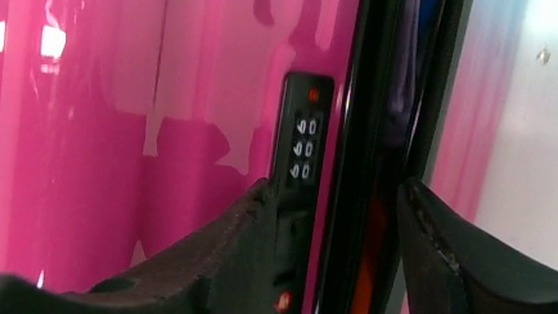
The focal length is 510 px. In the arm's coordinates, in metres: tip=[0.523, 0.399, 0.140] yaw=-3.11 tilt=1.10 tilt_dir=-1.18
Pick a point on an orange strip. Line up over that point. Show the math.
Orange strip: pixel (363, 300)
Going straight down, the gripper lands at: (335, 188)
Offset right in the image ≈ 0.000 m
Offset up in the image ≈ -0.035 m
Image right, in the arm's axes = (cos(yaw), sin(yaw)) = (cos(-3.11), sin(-3.11)) = (-1.000, -0.032)
Image up, in the arm's axes = (-sin(yaw), cos(yaw)) = (0.032, -1.000)
Move = offset right × image right + offset up × image up = 0.000 × (-1.000, -0.032) + (-0.035) × (0.032, -1.000) = (-0.001, 0.035) m
Target = tip + move = (0.523, 0.399) + (-0.001, 0.035) = (0.522, 0.434) m
Length of the move = √((-0.001)² + 0.035²) = 0.035 m
Lined up to begin with (within 0.02 m)? 0.035 ≥ 0.02, so no
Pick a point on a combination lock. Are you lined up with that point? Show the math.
Combination lock: pixel (305, 128)
Going straight down, the gripper lands at: (335, 188)
Offset right in the image ≈ -0.001 m
Offset up in the image ≈ 0.017 m
Image right, in the arm's axes = (cos(yaw), sin(yaw)) = (cos(-3.11), sin(-3.11)) = (-1.000, -0.032)
Image up, in the arm's axes = (-sin(yaw), cos(yaw)) = (0.032, -1.000)
Move = offset right × image right + offset up × image up = -0.001 × (-1.000, -0.032) + 0.017 × (0.032, -1.000) = (0.002, -0.017) m
Target = tip + move = (0.523, 0.399) + (0.002, -0.017) = (0.525, 0.382) m
Length of the move = √(0.002² + (-0.017)²) = 0.017 m
Lined up (within 0.02 m)? 0.017 < 0.02, so yes
